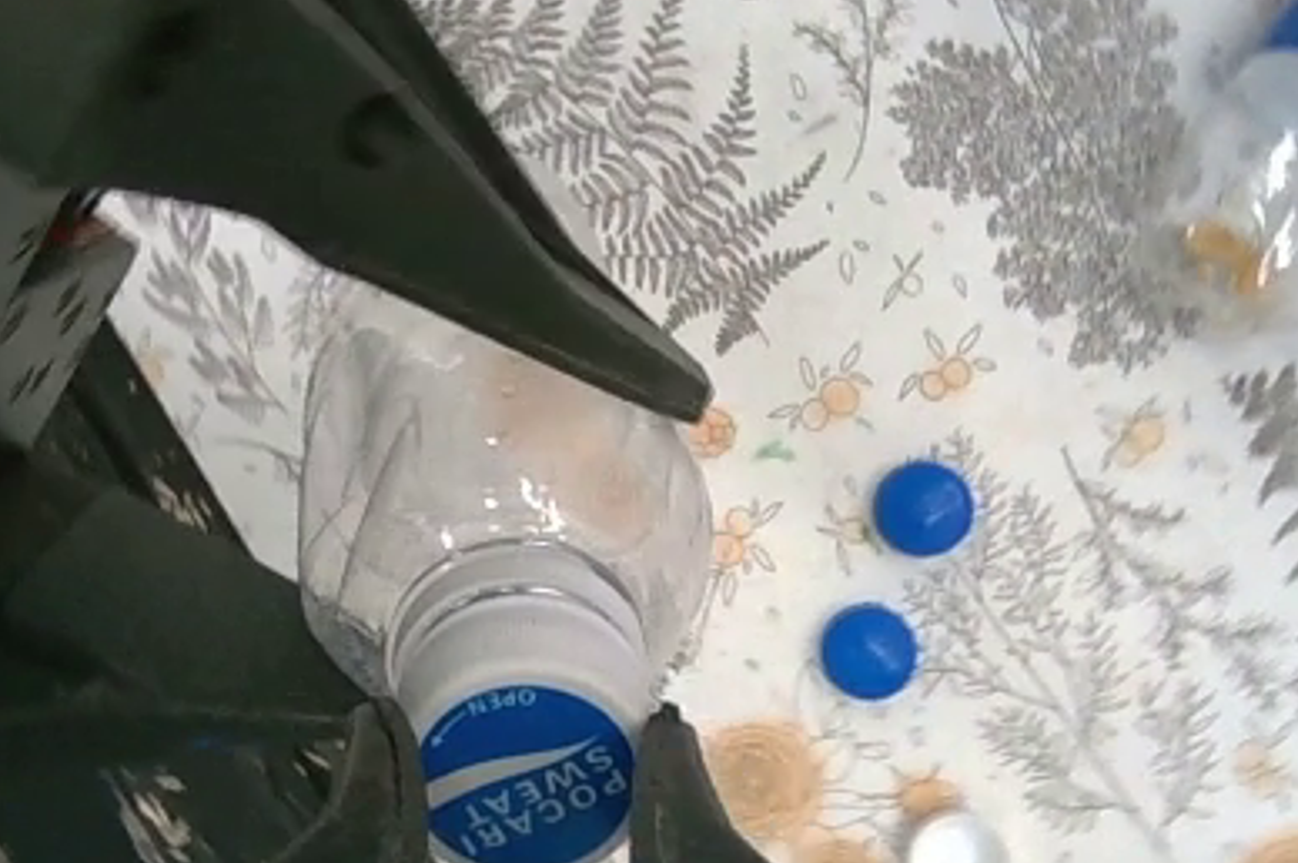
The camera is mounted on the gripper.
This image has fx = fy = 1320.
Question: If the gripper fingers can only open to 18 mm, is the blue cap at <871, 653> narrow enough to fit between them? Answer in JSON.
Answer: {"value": false}

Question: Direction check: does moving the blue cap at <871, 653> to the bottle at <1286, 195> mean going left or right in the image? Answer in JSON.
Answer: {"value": "right"}

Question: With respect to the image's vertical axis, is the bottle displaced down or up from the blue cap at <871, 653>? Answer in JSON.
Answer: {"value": "up"}

